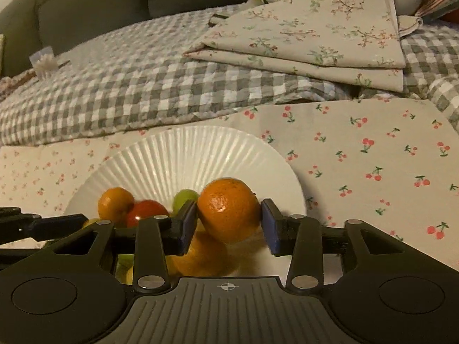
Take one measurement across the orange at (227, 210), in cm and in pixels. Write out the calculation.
True size ≈ 2.9 cm
Endpoints: (203, 223), (255, 196)
Size in pixels = √((255 − 203)² + (223 − 196)²) = 59 px
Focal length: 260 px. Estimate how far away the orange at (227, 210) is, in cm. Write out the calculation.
Distance = focal length × true size ÷ size in pixels = 260 × 2.9 ÷ 59 = 12.8 cm
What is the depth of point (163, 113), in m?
0.336
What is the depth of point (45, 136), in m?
0.402
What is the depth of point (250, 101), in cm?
30.7
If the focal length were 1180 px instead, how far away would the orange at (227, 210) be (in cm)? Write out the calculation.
Distance = focal length × true size ÷ size in pixels = 1180 × 2.9 ÷ 59 = 58.0 cm
